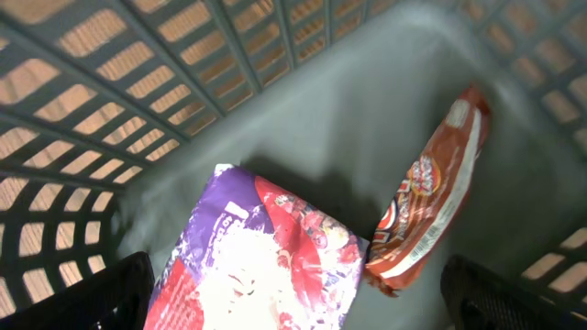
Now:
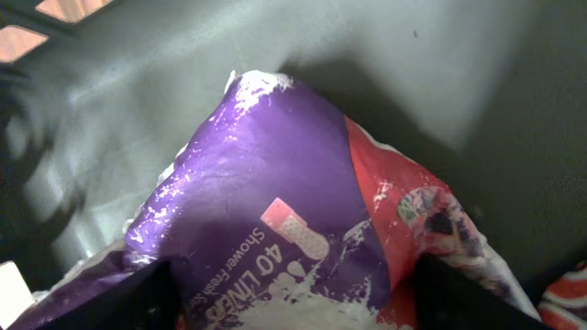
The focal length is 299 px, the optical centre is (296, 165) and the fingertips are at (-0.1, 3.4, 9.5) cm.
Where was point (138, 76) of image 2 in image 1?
[177, 181]
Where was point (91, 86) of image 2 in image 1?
[154, 190]
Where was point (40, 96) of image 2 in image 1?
[128, 199]
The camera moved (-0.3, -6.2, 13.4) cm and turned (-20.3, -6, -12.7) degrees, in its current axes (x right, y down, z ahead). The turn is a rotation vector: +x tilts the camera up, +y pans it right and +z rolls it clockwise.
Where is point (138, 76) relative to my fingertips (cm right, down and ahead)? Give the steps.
Match in image 1: (177, 181)
Lens distortion: small
With the camera's turn undone = (177, 181) rotated by (20.3, 6, 12.7) degrees = (217, 50)
Shift in x = 217 - 138 = 79 px
Pixels from centre = 217 - 296 = -79 px
Depth = (focal length * move right - pixels from centre * move ahead) / shift = (299 * (-0.3) - (-79) * 13.4) / 79 = (-89.7 - (-1058.6)) / 79 = 968.9 / 79 = 12.3 cm
Right of the camera = (x - centre x) * depth / focal length = (138 - 296) * 12.3 / 299 = -6.5 cm
Down from the camera = (y - centre y) * depth / focal length = (76 - 165) * 12.3 / 299 = -3.7 cm
Offset = (right, down, depth) - fingertips = (-6.5, -3.7, 12.3) - (-0.1, 3.4, 9.5) = (-6.4, -7.1, 2.8) cm
Between the fingers? no
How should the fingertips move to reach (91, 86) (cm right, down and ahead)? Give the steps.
Match in image 1: (154, 190)
Lens distortion: small
With the camera's turn undone = (154, 190) rotated by (20.3, 6, 12.7) degrees = (194, 55)
Shift in x = 194 - 91 = 103 px
Pixels from centre = 194 - 296 = -102 px
Depth = (focal length * move right - pixels from centre * move ahead) / shift = (299 * (-0.3) - (-102) * 13.4) / 103 = (-89.7 - (-1366.8)) / 103 = 1277.1 / 103 = 12.4 cm
Right of the camera = (x - centre x) * depth / focal length = (91 - 296) * 12.4 / 299 = -8.5 cm
Down from the camera = (y - centre y) * depth / focal length = (86 - 165) * 12.4 / 299 = -3.3 cm
Offset = (right, down, depth) - fingertips = (-8.5, -3.3, 12.4) - (-0.1, 3.4, 9.5) = (-8.4, -6.7, 2.9) cm
Between the fingers? no
